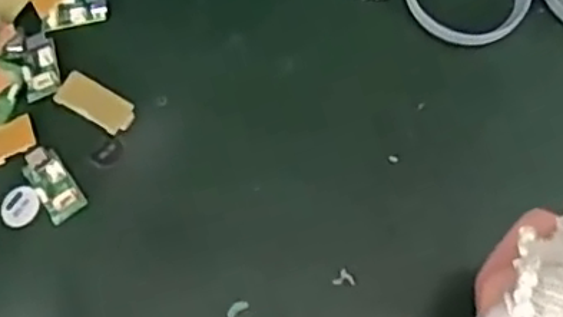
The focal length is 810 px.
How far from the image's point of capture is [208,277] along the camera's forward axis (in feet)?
1.089

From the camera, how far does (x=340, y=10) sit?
1.234 feet

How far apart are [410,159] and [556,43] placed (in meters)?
0.093

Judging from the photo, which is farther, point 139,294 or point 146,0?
point 146,0

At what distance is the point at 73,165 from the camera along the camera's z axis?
13.25 inches

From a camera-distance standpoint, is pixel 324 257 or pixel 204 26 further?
pixel 204 26

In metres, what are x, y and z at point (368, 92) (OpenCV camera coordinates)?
(0.039, -0.029, 0.361)

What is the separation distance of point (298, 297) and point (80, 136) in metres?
0.111

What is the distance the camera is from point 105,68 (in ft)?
1.163

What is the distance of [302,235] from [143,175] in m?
0.070

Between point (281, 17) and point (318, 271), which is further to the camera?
point (281, 17)

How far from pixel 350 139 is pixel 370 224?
3.8cm

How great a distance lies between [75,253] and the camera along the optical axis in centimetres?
32.9

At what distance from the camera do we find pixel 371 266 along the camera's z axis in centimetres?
33.6

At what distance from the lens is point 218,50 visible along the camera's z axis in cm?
36.8

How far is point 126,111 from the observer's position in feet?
1.128

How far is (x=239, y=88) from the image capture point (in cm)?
36.2

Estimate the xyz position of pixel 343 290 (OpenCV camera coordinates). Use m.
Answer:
(0.025, 0.053, 0.331)

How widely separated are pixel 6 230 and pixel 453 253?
18.2 centimetres

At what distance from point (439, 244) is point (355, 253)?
0.115 feet

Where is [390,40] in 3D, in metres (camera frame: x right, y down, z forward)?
(0.050, -0.054, 0.370)
